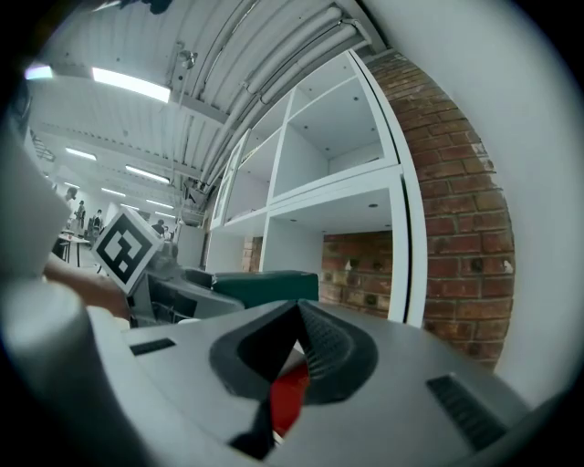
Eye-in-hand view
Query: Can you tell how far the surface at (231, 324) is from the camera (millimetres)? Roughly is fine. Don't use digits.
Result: sixty-four millimetres
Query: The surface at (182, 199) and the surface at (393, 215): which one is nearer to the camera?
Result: the surface at (393, 215)
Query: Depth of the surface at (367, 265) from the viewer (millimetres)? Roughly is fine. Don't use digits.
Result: four hundred twenty millimetres
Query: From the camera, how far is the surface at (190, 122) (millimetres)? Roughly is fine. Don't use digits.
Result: one thousand four hundred ninety-nine millimetres
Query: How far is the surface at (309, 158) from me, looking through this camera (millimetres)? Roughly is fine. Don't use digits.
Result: four hundred forty-nine millimetres
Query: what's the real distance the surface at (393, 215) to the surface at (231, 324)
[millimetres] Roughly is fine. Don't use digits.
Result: one hundred seventy-six millimetres
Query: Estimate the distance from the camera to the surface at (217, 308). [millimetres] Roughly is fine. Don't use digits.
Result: one hundred twenty-three millimetres
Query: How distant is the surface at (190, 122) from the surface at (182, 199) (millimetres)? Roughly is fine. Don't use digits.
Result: three thousand two hundred seven millimetres
